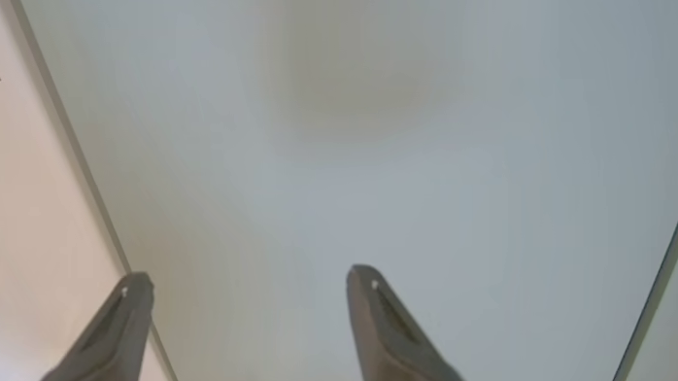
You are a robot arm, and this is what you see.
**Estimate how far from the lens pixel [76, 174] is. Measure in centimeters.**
31 cm.

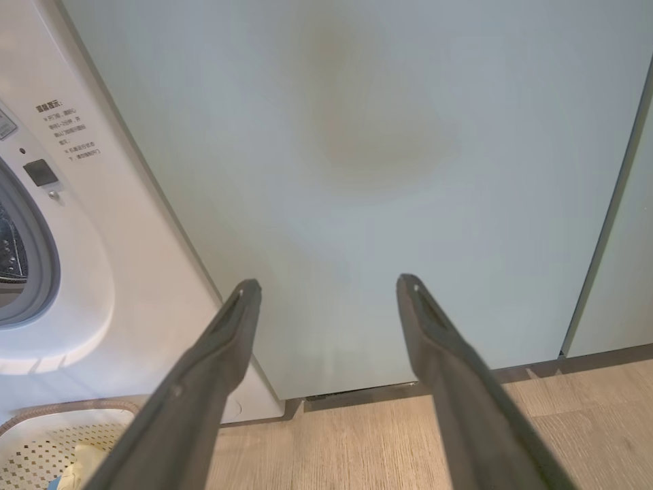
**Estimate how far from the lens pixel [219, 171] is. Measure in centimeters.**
29 cm.

